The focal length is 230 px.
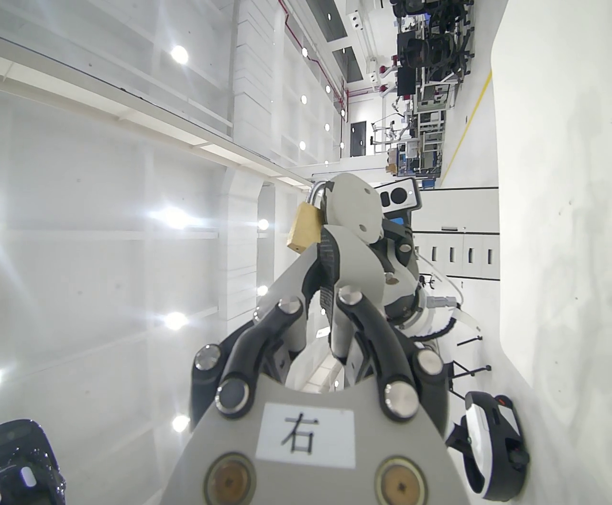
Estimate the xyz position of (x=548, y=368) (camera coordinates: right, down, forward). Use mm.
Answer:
(303, 168, 270)

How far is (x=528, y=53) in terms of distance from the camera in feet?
0.958

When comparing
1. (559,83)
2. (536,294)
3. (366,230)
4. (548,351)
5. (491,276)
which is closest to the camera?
(366,230)

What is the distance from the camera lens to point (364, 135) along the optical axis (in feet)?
21.443

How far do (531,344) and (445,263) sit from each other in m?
1.647

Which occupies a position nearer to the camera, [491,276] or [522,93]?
[522,93]

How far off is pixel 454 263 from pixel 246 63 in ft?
15.809

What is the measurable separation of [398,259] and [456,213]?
6.278ft

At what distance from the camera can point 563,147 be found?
9.43 inches

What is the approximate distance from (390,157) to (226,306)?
4926mm

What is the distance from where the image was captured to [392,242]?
7.95 inches

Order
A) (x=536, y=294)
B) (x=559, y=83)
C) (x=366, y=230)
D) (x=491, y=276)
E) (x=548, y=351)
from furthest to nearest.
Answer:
(x=491, y=276) > (x=536, y=294) > (x=548, y=351) > (x=559, y=83) > (x=366, y=230)

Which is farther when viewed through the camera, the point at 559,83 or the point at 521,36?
the point at 521,36

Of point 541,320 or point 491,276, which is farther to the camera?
point 491,276

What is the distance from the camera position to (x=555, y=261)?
0.263 m

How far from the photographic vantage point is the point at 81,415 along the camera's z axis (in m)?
2.611

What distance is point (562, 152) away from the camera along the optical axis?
0.242m

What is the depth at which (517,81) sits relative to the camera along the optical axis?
0.335 metres

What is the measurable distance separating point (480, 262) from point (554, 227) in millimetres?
1757

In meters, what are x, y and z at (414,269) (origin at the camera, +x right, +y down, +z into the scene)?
(0.093, 0.028, 0.208)

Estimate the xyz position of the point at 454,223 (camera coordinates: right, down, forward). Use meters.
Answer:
(1.117, -0.123, 1.783)

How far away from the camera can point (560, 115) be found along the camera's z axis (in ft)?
0.784

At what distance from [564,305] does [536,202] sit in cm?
14.3
